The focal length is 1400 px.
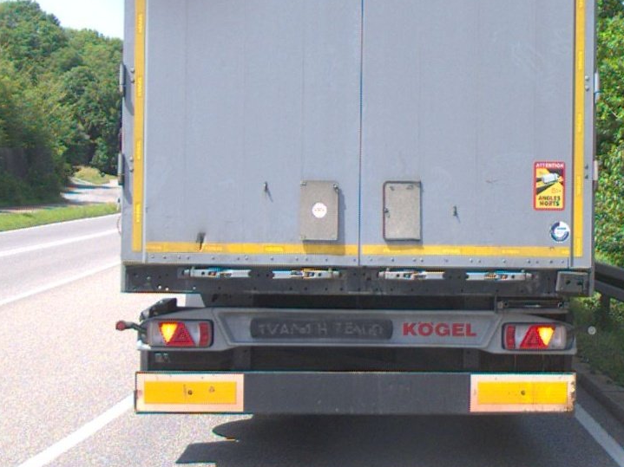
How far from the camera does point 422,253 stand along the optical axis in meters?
7.40

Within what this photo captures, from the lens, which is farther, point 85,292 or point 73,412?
point 85,292

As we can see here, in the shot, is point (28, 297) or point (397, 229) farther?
point (28, 297)

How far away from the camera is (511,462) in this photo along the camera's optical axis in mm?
7885

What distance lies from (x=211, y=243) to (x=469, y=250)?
137 cm

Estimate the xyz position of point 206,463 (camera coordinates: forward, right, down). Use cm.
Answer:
(795, -58, 123)

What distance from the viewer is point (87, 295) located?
20.6 m

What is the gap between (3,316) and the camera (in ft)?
55.9

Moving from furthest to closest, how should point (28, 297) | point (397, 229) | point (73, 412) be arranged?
point (28, 297), point (73, 412), point (397, 229)

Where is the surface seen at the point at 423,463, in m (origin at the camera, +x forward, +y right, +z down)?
(7.98, 0.63, 1.24)

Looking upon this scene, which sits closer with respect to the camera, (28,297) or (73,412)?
(73,412)

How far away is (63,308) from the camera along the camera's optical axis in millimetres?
18335

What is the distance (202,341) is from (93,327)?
326 inches

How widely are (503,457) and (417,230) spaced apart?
134 cm

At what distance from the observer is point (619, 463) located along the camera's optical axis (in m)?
7.82

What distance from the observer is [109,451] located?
835cm

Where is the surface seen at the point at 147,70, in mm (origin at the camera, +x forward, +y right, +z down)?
(7469, -859, -823)

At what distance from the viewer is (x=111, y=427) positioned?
358 inches

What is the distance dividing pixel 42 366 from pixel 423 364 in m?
4.65

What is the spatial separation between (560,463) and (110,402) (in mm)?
3664

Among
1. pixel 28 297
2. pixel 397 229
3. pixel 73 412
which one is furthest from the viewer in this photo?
pixel 28 297

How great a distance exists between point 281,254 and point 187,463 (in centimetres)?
126

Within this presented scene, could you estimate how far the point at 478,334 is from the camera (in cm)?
772
